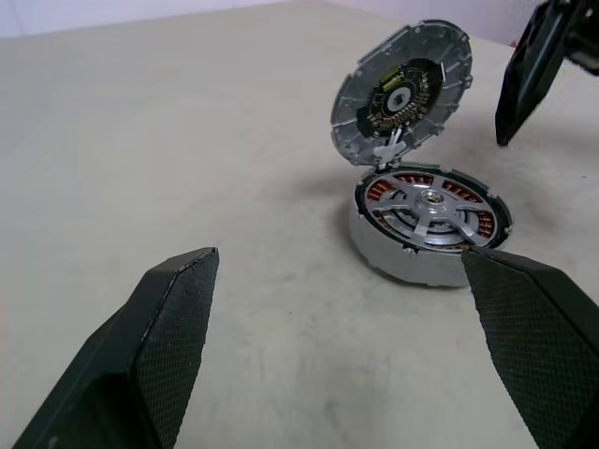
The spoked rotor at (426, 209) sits 183 millimeters from the camera.
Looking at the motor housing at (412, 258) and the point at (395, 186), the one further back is the point at (395, 186).
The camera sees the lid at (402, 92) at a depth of 173 millimeters.
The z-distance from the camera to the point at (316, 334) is 166 millimeters.
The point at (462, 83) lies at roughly 180 millimeters from the camera.
